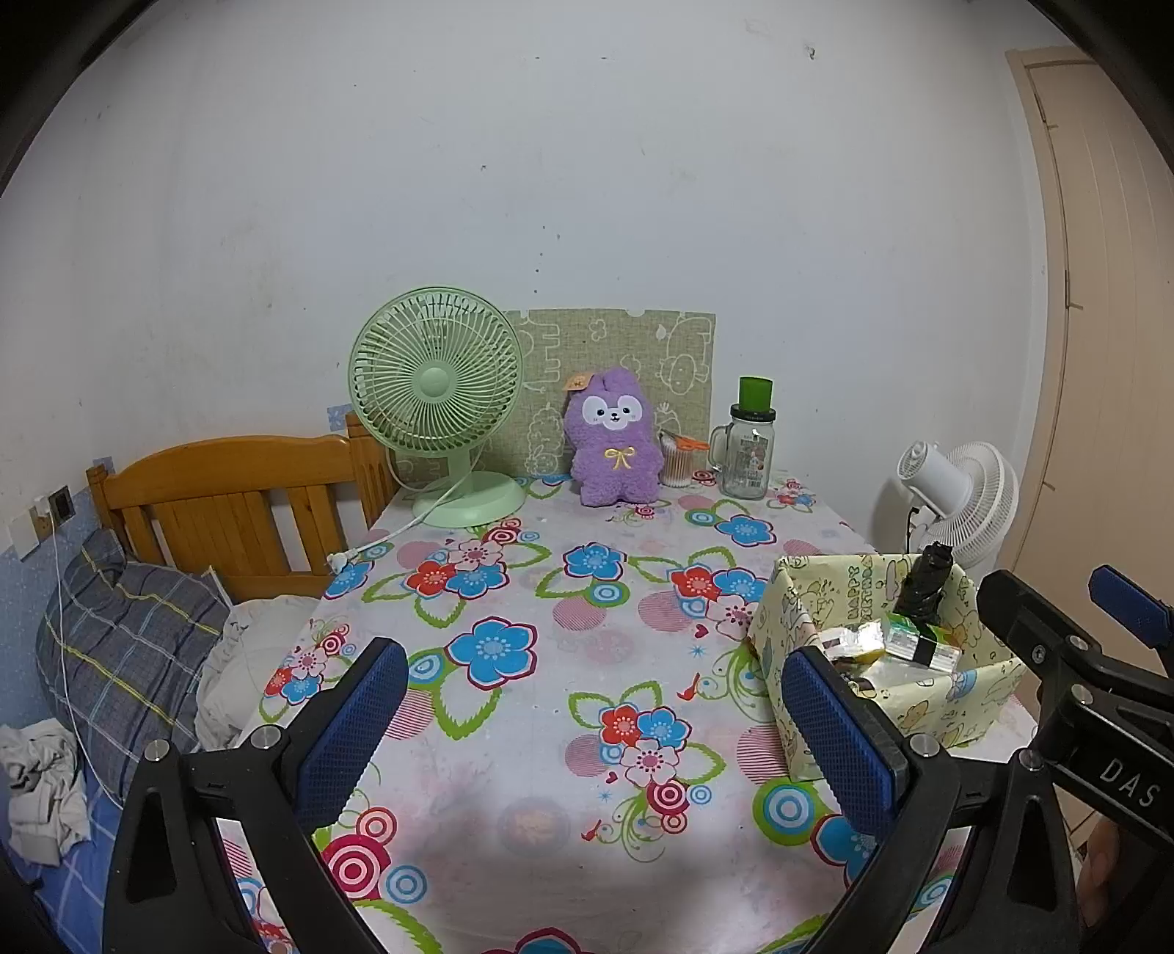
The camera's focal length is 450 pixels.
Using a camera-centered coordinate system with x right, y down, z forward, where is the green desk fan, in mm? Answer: (-180, -160, 476)
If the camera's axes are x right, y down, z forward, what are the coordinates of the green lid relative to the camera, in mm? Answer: (238, -183, 625)
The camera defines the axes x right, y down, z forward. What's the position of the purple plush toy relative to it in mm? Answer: (37, -73, 648)
